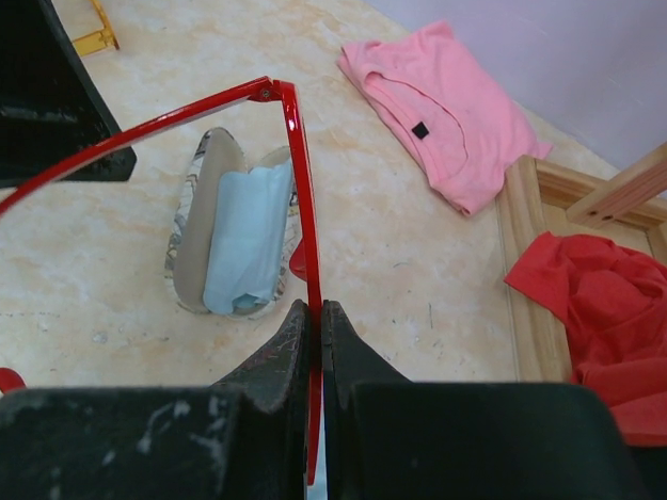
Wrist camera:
Operator: Which one is more distant from the lens: the open grey-patterned case at column 191, row 232 or the light blue cloth at column 248, row 238? Format: JSON
Robot: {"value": "light blue cloth"}
Operator: is the spot at pixel column 465, row 26 more distant from the lens than the spot at pixel column 408, row 352
Format: JSON
Robot: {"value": true}
Operator: From the camera's point of view, is the spot at pixel column 254, row 308 or the spot at pixel column 555, row 134 farther away? Format: JSON
Robot: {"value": "spot at pixel column 555, row 134"}
Operator: Could you estimate how far the spot at pixel column 160, row 287 is from the camera? (Unit: centimetres) Format: JSON
Robot: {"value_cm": 32.6}
Operator: I need to know: is the spot at pixel column 506, row 66 nearer the camera than the spot at pixel column 371, row 204 is? Format: JSON
Robot: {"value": false}
